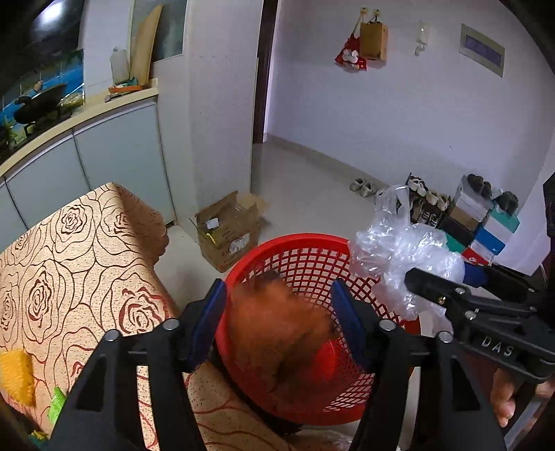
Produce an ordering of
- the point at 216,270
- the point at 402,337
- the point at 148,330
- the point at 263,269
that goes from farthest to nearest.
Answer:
1. the point at 216,270
2. the point at 263,269
3. the point at 148,330
4. the point at 402,337

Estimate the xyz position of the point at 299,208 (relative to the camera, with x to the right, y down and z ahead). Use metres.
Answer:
(0.143, -0.148, 1.398)

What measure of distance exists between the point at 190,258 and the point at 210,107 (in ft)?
2.38

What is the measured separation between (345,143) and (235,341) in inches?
74.17

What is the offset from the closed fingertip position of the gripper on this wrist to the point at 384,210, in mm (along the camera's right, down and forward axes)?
(84, -51, 22)

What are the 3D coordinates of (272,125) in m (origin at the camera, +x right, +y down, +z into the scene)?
(-0.056, -1.133, 2.100)

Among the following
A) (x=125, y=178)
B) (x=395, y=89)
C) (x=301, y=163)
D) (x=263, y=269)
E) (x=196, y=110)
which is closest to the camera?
(x=263, y=269)

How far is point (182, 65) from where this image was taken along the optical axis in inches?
19.01

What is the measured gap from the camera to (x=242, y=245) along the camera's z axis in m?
1.00

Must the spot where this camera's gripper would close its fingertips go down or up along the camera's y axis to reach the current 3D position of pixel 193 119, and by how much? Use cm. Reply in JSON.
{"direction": "up", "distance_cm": 41.3}

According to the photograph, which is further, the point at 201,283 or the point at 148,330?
the point at 201,283

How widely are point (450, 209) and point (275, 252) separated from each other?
1624 mm

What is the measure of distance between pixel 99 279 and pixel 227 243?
0.74 metres

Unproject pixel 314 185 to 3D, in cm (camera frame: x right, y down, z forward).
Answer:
(29.3, -35.9, 163.9)

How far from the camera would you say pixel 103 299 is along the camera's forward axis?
149 millimetres

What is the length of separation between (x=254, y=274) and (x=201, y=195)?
0.71 metres

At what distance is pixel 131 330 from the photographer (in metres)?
0.14

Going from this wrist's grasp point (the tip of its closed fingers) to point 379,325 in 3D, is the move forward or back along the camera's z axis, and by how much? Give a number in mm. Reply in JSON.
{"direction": "back", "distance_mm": 61}

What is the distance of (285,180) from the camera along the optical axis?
5.354 ft

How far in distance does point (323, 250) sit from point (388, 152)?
1.64 metres

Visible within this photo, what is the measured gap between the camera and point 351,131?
5.291ft

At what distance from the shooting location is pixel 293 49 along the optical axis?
143.6cm

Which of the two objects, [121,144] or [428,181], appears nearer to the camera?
[121,144]

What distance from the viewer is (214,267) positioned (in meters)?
1.00

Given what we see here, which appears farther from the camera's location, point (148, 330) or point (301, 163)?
point (301, 163)

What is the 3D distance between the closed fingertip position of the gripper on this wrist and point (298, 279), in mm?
166

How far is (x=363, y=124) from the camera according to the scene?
1.51 meters
